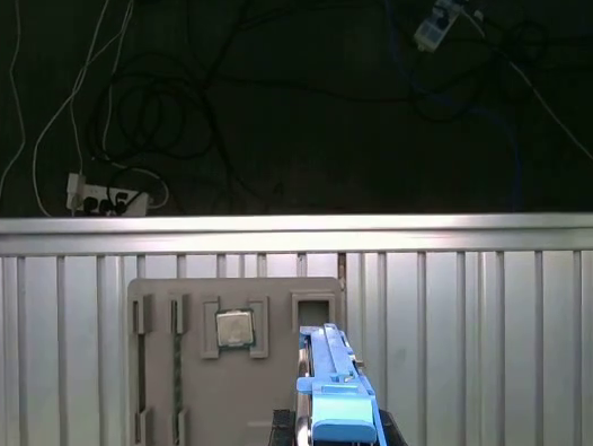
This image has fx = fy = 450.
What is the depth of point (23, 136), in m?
1.27
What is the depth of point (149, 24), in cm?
126.7
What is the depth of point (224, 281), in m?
0.43
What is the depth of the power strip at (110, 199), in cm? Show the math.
True span ~ 22.4 cm
Edges: (67, 190), (147, 208)
Apparent span = sqrt((147 - 67)**2 + (208 - 190)**2) = 82 px
Depth = focal length * true span / apparent span = 450 * 22.4 / 82 = 122.9 cm
